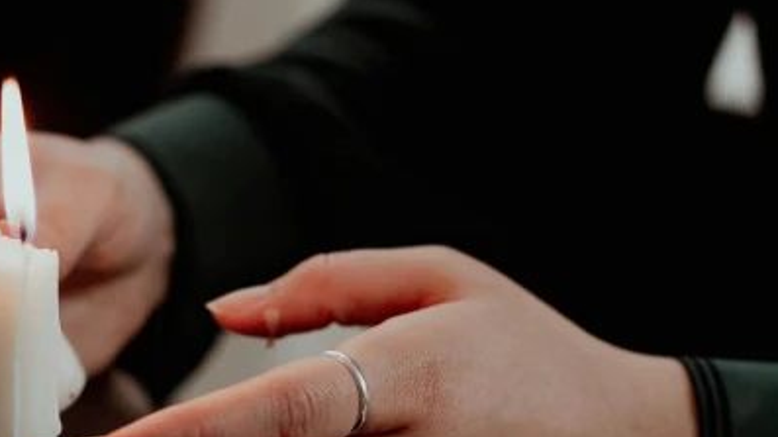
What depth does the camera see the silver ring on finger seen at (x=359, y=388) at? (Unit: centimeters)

The silver ring on finger seen at (x=359, y=388) sits about 69.8 cm away.

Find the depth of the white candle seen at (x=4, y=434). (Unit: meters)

Roughly 0.623 m from the viewpoint.

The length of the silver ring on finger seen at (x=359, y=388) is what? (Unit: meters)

Roughly 0.020 m.

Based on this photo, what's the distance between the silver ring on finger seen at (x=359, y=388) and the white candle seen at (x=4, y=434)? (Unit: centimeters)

That's roughly 11.3 cm.

